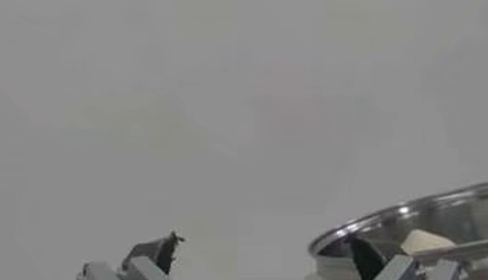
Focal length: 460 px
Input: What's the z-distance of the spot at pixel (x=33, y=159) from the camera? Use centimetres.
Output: Approx. 65.0 centimetres.
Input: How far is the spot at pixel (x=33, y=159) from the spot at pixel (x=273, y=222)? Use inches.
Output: Approx. 14.3 inches.
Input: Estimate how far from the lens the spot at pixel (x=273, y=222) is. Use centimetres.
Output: Approx. 69.4 centimetres.
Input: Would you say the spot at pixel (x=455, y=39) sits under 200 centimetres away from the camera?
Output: Yes.
